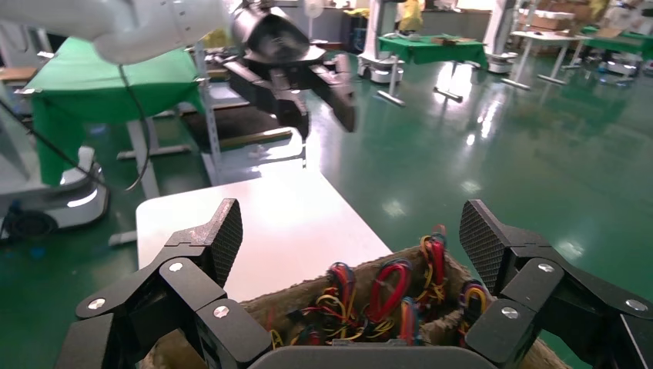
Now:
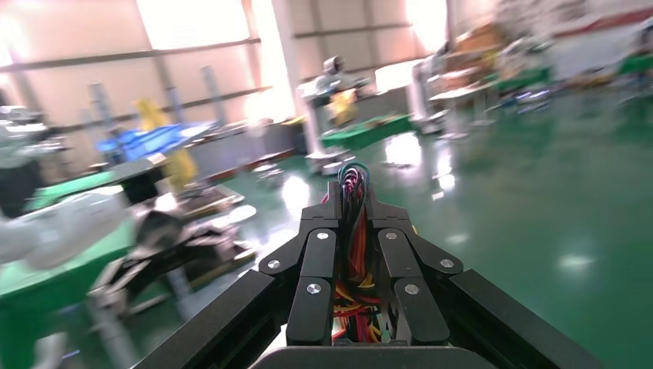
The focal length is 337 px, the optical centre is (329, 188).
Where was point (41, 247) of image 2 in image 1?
[116, 34]
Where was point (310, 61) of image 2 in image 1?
out of view
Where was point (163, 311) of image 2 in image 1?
[183, 161]
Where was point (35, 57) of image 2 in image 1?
out of view
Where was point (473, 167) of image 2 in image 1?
[521, 123]
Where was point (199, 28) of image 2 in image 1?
out of view
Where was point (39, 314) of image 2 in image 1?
[77, 122]
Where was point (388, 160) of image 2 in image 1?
[438, 86]
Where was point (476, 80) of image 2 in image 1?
[565, 28]
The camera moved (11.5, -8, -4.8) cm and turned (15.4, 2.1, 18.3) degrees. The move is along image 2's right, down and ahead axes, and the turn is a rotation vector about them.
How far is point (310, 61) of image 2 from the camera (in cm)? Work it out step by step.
Match in image 1: out of view, so can't triangulate
Depth by eye ~ 487.2 cm
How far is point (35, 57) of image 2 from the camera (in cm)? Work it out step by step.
Match in image 1: out of view, so can't triangulate
Depth by eye ~ 348.9 cm
